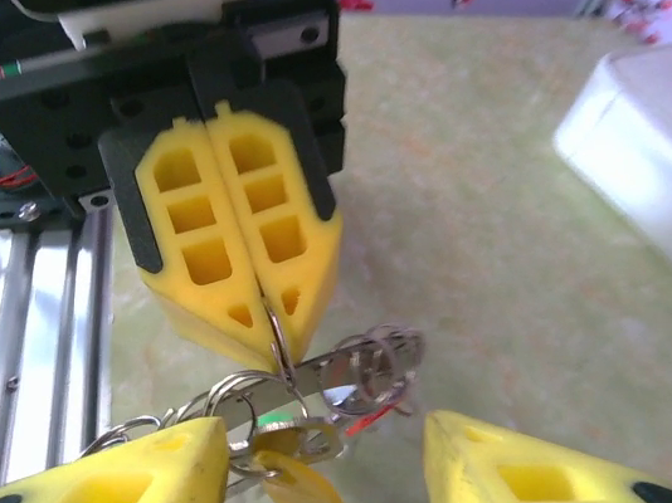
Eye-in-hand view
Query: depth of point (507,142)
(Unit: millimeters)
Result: Around 521 millimeters.
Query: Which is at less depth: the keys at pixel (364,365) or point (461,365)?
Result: The keys at pixel (364,365).
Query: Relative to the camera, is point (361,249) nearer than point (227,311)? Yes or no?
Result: No.
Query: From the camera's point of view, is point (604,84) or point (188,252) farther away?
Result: Point (604,84).
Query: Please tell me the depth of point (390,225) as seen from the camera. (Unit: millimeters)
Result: Around 425 millimeters.
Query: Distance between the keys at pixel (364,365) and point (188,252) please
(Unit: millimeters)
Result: Around 53 millimeters.
